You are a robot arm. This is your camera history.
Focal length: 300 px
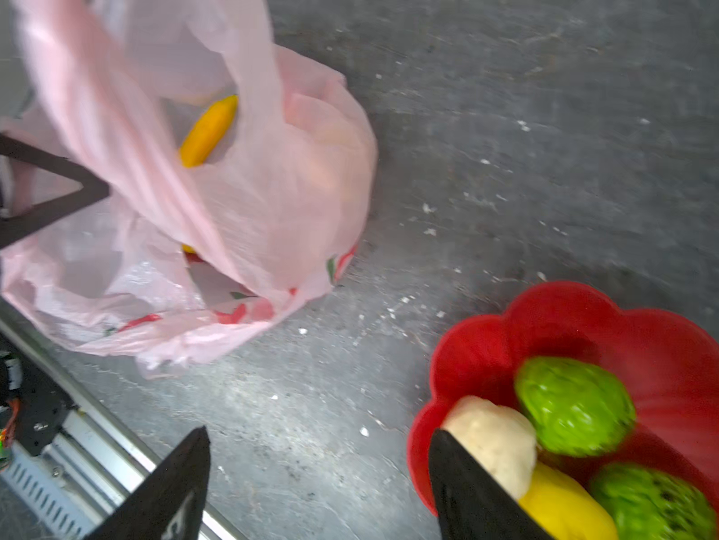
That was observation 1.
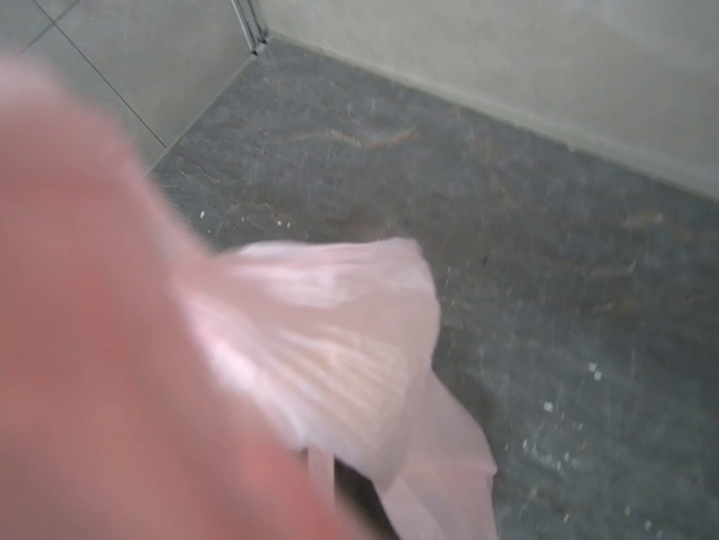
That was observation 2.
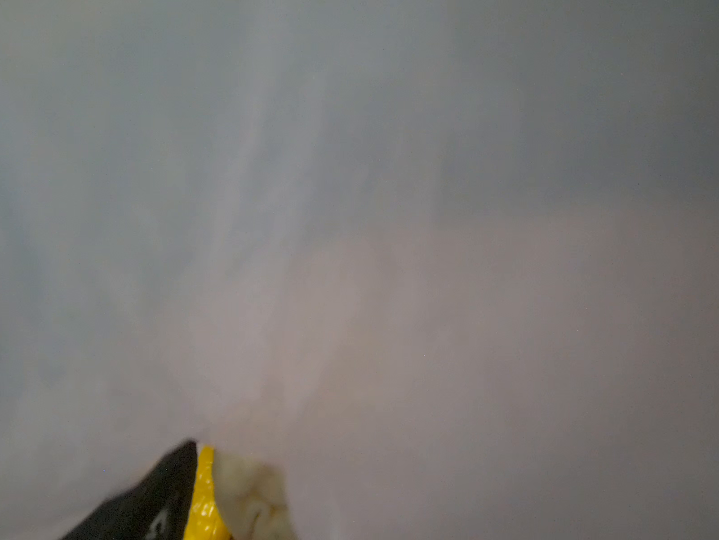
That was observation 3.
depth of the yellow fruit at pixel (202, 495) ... 13 cm
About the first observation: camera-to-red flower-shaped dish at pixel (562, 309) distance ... 28 cm
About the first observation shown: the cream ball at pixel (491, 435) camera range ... 24 cm
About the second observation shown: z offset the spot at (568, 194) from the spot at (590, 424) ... 8 cm
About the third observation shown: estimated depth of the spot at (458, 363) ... 12 cm
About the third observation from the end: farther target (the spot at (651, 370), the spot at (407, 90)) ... the spot at (407, 90)
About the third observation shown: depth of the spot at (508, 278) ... 13 cm
